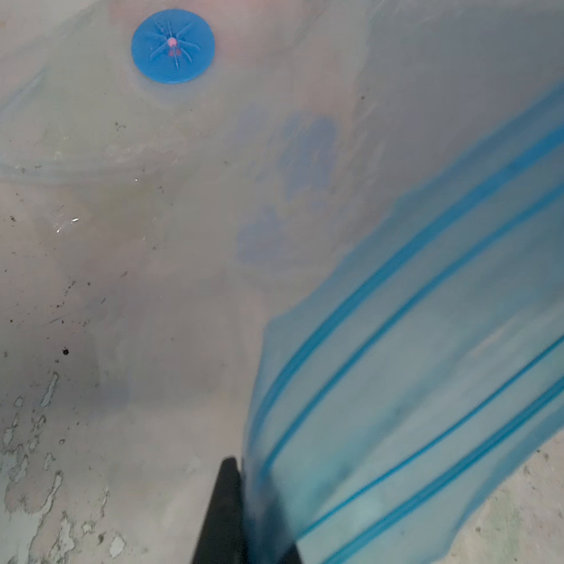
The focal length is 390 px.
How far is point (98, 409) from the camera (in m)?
0.196
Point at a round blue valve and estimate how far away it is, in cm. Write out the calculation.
Pixel: (173, 38)
Opposite edges: (131, 46), (214, 46)
Span in the image = 214 - 131 = 83 px
Real span: about 5.4 cm
Distance = focal length * real span / span in the image = 390 * 5.4 / 83 = 25.4 cm
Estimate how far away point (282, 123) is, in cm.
23.9
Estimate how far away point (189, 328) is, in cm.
20.7
